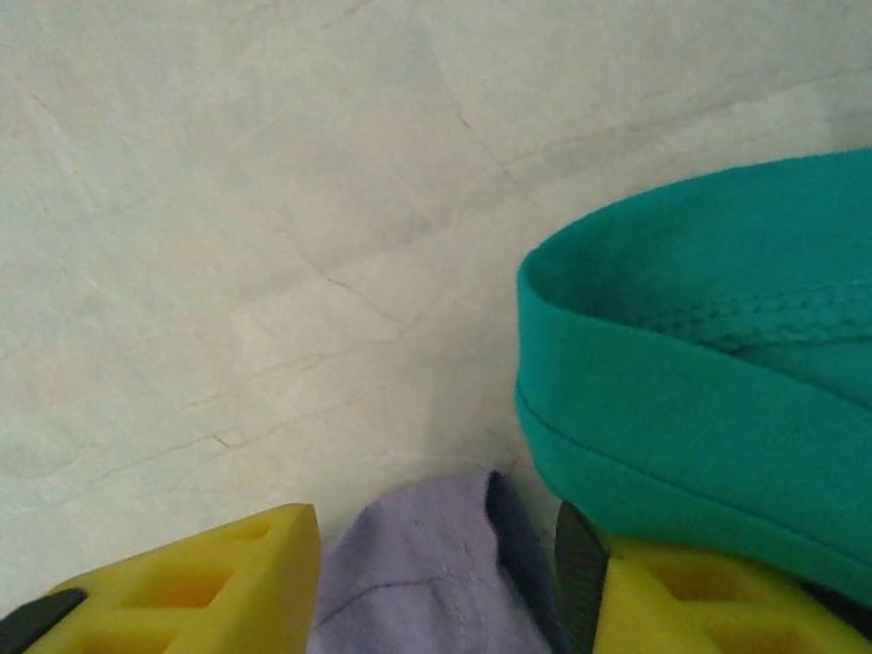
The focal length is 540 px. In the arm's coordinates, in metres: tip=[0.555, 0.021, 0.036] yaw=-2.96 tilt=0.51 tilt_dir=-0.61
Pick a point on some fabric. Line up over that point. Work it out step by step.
Fabric: pixel (440, 568)
Spot straight below the gripper: (468, 493)
Gap right in the picture ≈ -0.007 m
Gap up in the picture ≈ -0.019 m
Picture right, in the arm's axes = (cos(yaw), sin(yaw)) = (cos(-2.96), sin(-2.96)) = (-0.984, -0.181)
Picture up, in the arm's axes = (-sin(yaw), cos(yaw)) = (0.181, -0.984)
Move = gap right · picture right + gap up · picture up = -0.007 · (-0.984, -0.181) + (-0.019) · (0.181, -0.984) = (0.003, 0.020) m
Target = tip + move = (0.555, 0.021) + (0.003, 0.020) = (0.558, 0.041) m
Distance to move = √(0.003² + 0.020²) = 0.02022 m
Lined up before the move (within 0.02 m)? 0.02022 ≥ 0.02, so no
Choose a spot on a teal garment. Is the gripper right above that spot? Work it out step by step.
Teal garment: pixel (695, 388)
Spot straight below the gripper: (468, 493)
Gap right in the picture ≈ 0.039 m
Gap up in the picture ≈ 0.029 m
Picture right, in the arm's axes = (cos(yaw), sin(yaw)) = (cos(-2.96), sin(-2.96)) = (-0.984, -0.181)
Picture up, in the arm's axes = (-sin(yaw), cos(yaw)) = (0.181, -0.984)
Move = gap right · picture right + gap up · picture up = 0.039 · (-0.984, -0.181) + 0.029 · (0.181, -0.984) = (-0.033, -0.036) m
Target = tip + move = (0.555, 0.021) + (-0.033, -0.036) = (0.522, -0.015) m
Distance to move = √((-0.033)² + (-0.036)²) = 0.049 m
Lined up (within 0.02 m)? 0.049 ≥ 0.02, so no
